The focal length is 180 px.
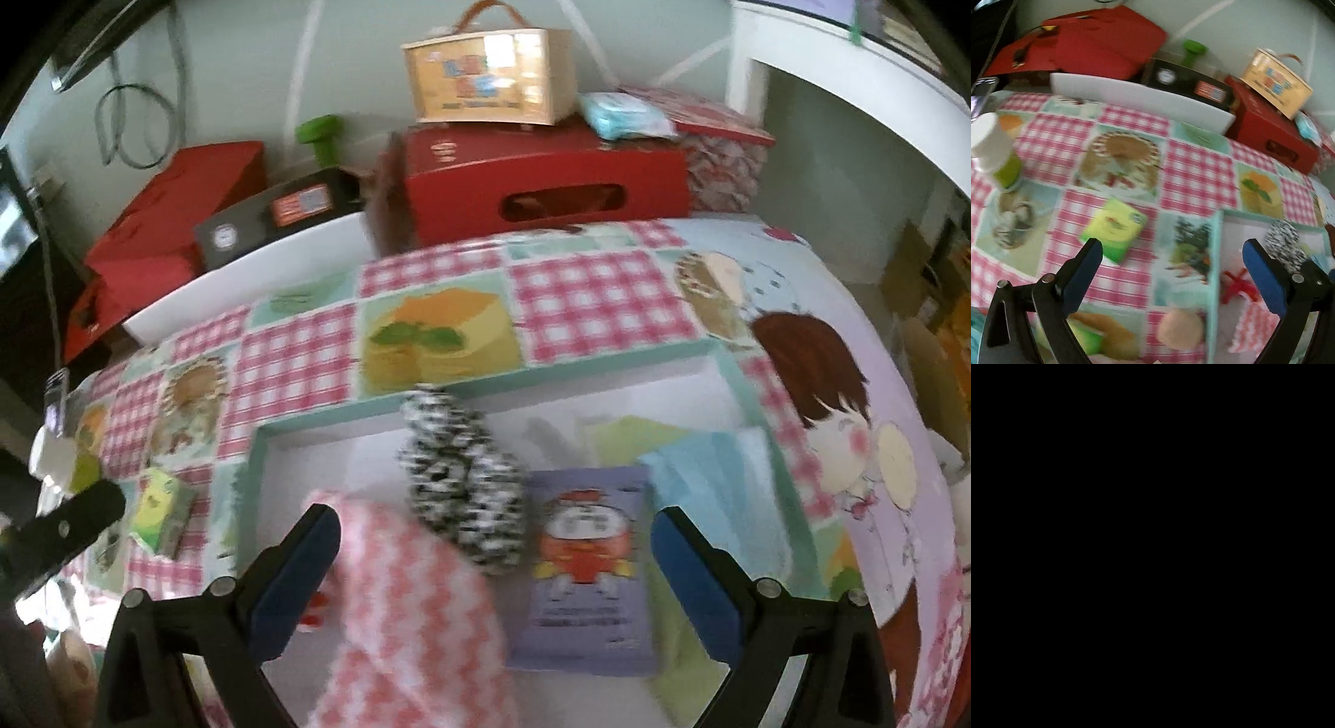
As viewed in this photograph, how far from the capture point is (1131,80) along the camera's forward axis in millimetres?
321

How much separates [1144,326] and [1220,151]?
295 millimetres

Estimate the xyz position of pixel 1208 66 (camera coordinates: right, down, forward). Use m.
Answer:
(0.177, -0.397, 0.507)

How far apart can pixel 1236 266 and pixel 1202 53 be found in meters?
0.560

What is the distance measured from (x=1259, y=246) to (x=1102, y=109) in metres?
0.308

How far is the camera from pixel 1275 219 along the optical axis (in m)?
0.221

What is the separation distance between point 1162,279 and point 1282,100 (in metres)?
0.547

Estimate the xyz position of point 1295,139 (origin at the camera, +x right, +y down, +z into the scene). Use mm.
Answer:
(395, -128, 384)

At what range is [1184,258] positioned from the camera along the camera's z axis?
199 mm

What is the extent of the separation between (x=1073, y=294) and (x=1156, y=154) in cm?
22.8

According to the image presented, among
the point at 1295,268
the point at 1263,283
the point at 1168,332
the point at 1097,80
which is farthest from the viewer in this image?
the point at 1097,80

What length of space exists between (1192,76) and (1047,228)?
343mm

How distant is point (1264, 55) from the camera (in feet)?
1.151

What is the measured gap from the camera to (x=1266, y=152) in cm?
41.3

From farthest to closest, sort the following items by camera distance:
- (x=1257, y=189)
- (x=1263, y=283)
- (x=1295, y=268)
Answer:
(x=1257, y=189) → (x=1295, y=268) → (x=1263, y=283)

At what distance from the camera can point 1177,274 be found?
18.6 centimetres

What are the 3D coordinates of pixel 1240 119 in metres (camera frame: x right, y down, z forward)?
(0.209, -0.156, 0.385)

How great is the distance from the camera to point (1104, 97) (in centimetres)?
33.7

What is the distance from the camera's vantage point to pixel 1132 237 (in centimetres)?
17.7

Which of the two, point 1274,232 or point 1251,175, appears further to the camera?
point 1251,175

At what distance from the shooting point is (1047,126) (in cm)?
25.6

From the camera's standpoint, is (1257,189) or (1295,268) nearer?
(1295,268)

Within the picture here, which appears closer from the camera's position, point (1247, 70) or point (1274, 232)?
point (1274, 232)
